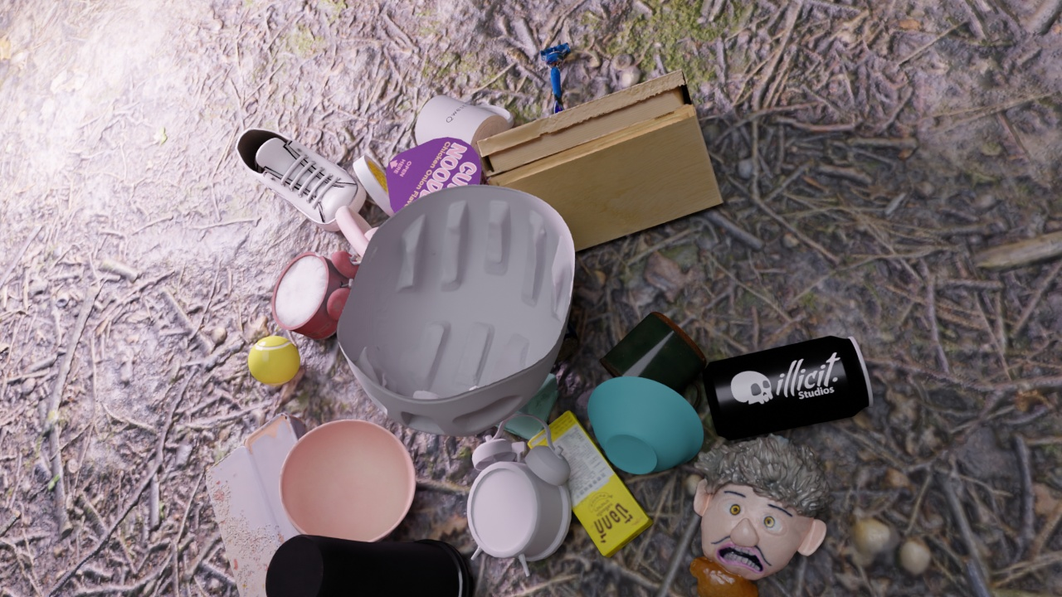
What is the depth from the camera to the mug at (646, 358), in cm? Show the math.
Opposite edges: (627, 334), (686, 393)
Physical size parallel to the image plane: about 8.9 cm
Size in pixels = sqrt((686 - 627)^2 + (393 - 334)^2) = 83 px
Focal length: about 760 px
Depth = focal length * physical size / size in pixels = 760 * 8.9 / 83 = 81.5 cm
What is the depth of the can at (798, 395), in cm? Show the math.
Opposite edges: (708, 404), (867, 370)
Physical size parallel to the image plane: about 16.0 cm
Size in pixels = sqrt((867 - 708)^2 + (404 - 370)^2) = 163 px
Depth = focal length * physical size / size in pixels = 760 * 16.0 / 163 = 74.6 cm
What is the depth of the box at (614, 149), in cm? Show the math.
Opposite edges: (487, 182), (696, 113)
Physical size parallel to the image plane: about 26.0 cm
Size in pixels = sqrt((696 - 487)^2 + (182 - 113)^2) = 220 px
Depth = focal length * physical size / size in pixels = 760 * 26.0 / 220 = 89.8 cm
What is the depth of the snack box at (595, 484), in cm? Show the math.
Opposite edges: (549, 425), (633, 539)
Physical size parallel to the image plane: about 15.2 cm
Size in pixels = sqrt((633 - 549)^2 + (539 - 425)^2) = 142 px
Depth = focal length * physical size / size in pixels = 760 * 15.2 / 142 = 81.4 cm
